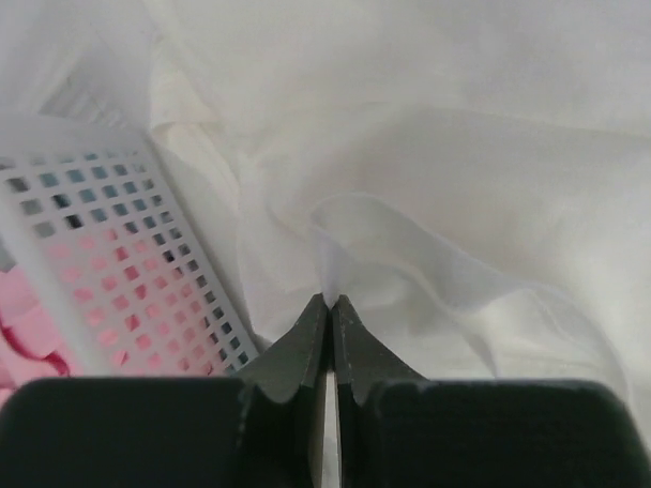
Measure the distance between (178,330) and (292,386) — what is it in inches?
6.48

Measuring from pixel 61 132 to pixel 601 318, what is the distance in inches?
10.10

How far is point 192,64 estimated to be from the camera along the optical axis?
8.73 inches

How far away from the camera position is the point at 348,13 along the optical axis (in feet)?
0.556

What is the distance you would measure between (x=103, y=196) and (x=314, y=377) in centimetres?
18.0

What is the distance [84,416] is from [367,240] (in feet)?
0.552

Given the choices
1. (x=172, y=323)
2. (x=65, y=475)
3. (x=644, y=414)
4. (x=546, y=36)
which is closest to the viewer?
(x=65, y=475)

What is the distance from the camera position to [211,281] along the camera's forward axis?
25.5 cm

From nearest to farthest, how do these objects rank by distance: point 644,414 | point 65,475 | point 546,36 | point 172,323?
point 65,475, point 546,36, point 644,414, point 172,323

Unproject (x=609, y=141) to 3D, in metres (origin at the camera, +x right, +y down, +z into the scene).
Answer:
(0.095, -0.034, 0.138)

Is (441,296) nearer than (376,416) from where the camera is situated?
No

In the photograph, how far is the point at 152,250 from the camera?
22.5 cm

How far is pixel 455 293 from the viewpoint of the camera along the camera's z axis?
0.595 feet

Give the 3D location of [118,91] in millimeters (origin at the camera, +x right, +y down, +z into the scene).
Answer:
(-127, -93, 260)

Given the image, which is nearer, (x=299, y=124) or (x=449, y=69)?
(x=449, y=69)

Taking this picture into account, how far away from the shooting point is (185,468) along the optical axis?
0.030m

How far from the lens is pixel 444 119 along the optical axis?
16.4 cm

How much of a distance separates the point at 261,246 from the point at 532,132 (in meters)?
0.143

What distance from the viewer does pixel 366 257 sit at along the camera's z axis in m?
0.196

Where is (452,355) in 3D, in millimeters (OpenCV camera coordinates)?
(59, 52, 193)

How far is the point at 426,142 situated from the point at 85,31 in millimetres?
224

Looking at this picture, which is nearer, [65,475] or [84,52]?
[65,475]

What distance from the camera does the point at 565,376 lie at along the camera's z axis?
6.65 inches
